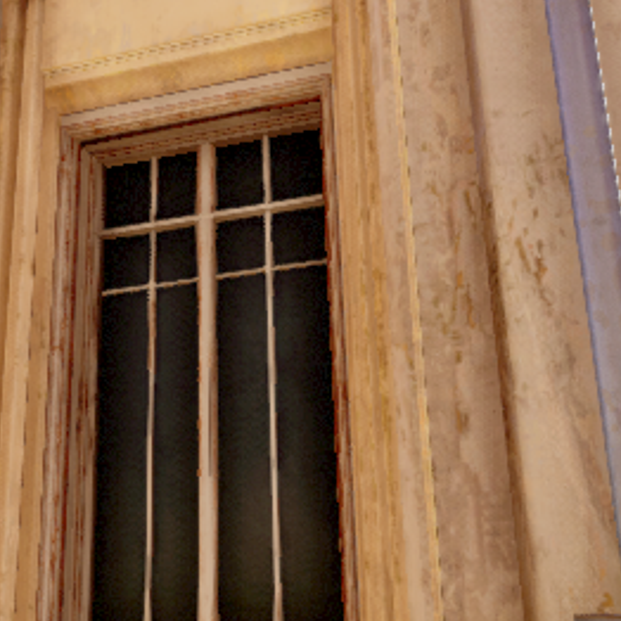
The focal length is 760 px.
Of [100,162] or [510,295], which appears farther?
[100,162]

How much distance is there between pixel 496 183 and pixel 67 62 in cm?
192

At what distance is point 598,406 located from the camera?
198 cm

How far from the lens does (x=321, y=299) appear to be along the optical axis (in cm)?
291

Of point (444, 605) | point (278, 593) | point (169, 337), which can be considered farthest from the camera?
point (169, 337)

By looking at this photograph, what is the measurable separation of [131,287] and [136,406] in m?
0.50

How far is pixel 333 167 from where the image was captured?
2.86 meters

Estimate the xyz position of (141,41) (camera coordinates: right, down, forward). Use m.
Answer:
(-0.67, -1.05, 3.18)

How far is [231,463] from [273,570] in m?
0.42

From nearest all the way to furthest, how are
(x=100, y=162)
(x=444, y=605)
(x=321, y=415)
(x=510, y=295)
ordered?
(x=444, y=605) → (x=510, y=295) → (x=321, y=415) → (x=100, y=162)

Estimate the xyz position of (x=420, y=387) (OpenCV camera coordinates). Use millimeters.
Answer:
(328, 237, 2215)

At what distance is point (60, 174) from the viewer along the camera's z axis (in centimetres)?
319

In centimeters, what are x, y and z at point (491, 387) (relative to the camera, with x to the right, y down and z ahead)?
(53, 23, 218)

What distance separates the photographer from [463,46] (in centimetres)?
258

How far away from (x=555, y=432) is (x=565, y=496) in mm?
171

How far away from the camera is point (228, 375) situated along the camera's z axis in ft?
9.54

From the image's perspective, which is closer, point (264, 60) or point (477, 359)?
point (477, 359)

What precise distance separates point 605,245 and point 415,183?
2.41ft

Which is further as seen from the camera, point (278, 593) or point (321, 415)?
point (321, 415)

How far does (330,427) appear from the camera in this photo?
273 centimetres

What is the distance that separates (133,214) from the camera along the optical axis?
3.27 metres

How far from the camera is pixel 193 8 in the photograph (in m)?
3.16

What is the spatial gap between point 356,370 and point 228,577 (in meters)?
0.90
